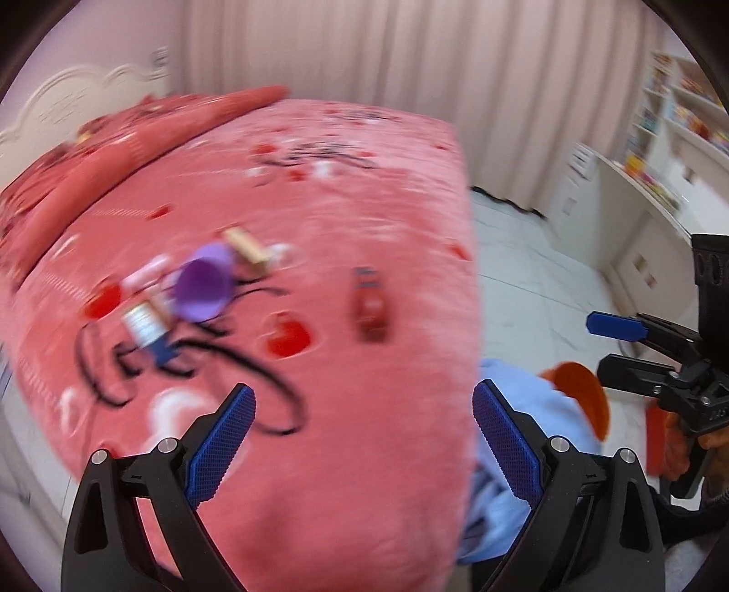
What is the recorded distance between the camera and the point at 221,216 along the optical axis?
0.410 metres

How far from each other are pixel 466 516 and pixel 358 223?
1.312ft

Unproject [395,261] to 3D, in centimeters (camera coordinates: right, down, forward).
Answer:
(4.4, -6.9, 36.5)

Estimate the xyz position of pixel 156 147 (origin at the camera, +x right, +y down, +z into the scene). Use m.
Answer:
(-0.683, -0.552, 0.617)

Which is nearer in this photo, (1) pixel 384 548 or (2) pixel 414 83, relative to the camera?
(1) pixel 384 548

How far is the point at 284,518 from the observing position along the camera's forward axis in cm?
16.5

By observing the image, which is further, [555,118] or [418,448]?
[555,118]

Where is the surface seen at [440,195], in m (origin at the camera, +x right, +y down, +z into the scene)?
(0.162, -0.243, 0.528)

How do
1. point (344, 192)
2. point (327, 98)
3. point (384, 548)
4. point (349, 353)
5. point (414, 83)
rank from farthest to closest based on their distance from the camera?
point (327, 98)
point (414, 83)
point (344, 192)
point (349, 353)
point (384, 548)

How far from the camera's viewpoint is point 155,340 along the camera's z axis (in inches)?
8.47

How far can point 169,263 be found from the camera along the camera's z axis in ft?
1.080

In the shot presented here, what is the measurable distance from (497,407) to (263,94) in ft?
5.325

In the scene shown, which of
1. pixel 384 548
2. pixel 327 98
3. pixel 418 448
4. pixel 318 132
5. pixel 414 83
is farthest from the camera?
pixel 327 98

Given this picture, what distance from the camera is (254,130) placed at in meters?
0.800

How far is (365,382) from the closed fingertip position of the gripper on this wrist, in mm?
123

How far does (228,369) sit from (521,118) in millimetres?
2009

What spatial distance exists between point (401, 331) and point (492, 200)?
6.343ft

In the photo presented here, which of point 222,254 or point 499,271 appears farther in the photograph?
point 499,271

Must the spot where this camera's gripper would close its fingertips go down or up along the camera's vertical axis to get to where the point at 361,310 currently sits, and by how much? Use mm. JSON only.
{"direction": "up", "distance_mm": 37}

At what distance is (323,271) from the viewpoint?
1.103 ft

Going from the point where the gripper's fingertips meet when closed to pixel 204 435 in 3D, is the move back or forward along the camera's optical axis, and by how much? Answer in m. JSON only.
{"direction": "back", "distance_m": 0.059}

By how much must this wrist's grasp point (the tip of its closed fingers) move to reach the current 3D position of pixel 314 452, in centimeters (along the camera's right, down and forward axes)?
(-3.7, 7.6, 7.2)

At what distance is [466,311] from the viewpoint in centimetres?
35.2

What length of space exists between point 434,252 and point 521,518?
14.15 inches

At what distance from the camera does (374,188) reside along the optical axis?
19.90 inches

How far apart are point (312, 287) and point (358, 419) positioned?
6.33 inches

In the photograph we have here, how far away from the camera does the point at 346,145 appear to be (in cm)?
68.3
